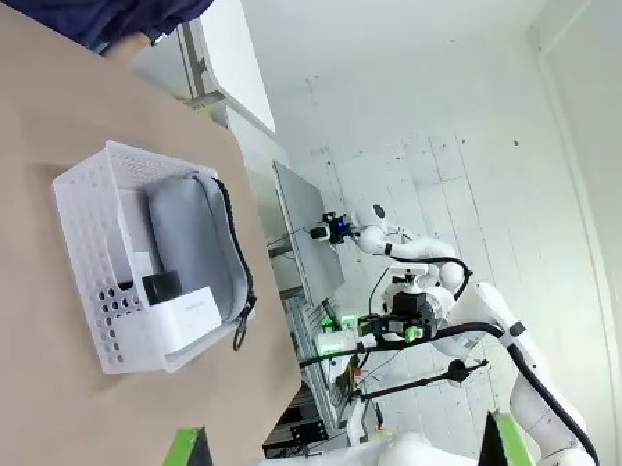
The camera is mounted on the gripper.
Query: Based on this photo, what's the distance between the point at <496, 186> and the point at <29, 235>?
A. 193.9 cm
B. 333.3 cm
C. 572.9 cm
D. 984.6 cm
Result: B
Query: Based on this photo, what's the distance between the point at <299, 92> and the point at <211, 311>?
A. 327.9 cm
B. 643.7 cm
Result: A
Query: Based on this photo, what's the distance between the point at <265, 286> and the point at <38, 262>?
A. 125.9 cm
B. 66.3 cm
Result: B
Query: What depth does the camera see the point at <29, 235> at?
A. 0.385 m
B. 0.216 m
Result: A
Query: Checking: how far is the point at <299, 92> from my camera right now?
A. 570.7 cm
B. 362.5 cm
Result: B
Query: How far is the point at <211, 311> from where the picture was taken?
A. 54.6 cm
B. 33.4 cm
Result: A
